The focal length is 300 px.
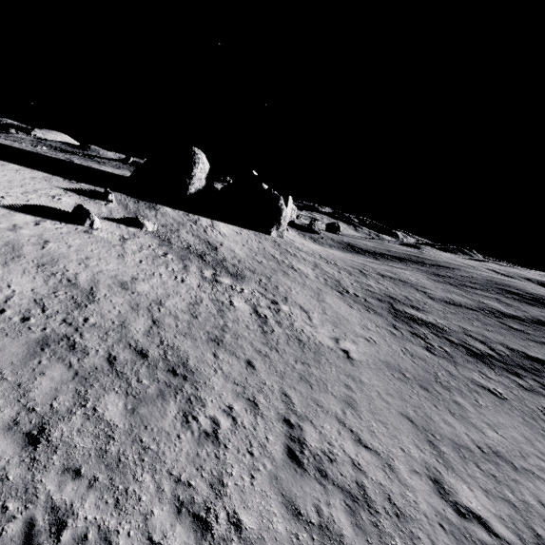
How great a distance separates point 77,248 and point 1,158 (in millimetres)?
16031

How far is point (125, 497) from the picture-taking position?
20.1ft

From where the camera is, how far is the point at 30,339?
9.34 meters

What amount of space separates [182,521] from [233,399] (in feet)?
13.1

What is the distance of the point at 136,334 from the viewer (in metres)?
11.6

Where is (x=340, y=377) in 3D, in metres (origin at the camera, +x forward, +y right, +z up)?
(13.48, 3.01, -4.66)

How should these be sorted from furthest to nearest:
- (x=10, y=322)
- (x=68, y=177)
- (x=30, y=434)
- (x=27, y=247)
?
(x=68, y=177) → (x=27, y=247) → (x=10, y=322) → (x=30, y=434)

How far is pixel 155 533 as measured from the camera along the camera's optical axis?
5.73m

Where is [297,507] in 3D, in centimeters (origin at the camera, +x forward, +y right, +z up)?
(711, 59, -552)

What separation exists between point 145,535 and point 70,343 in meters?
6.39

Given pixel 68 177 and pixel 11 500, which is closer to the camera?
pixel 11 500

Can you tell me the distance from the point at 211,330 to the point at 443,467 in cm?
993

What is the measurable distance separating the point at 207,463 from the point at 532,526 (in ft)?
30.5

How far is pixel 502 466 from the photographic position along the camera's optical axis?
10.7m

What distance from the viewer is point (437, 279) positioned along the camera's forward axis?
5064 cm

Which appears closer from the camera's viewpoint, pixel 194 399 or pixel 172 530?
pixel 172 530

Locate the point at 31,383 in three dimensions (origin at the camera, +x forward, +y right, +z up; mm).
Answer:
(7917, -6252, -2903)

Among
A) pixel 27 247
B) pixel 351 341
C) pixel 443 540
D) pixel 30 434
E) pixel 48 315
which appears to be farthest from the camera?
pixel 351 341

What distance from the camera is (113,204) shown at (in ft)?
84.9

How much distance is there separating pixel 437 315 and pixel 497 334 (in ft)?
16.5

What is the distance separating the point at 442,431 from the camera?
1173 cm

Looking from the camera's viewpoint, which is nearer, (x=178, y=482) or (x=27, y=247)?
(x=178, y=482)

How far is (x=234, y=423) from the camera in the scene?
29.4 feet
